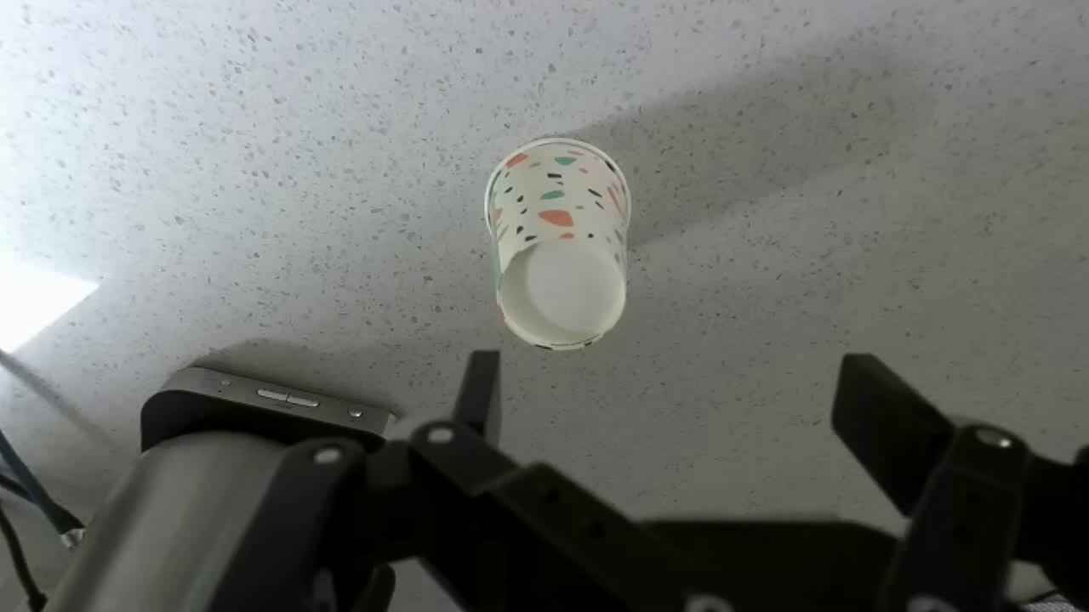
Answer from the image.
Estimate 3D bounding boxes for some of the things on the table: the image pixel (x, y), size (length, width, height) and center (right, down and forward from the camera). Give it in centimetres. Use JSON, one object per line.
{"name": "patterned paper cup", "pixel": [557, 210], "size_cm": [6.8, 6.7, 12.3], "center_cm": [0.6, -4.4, 32.3]}

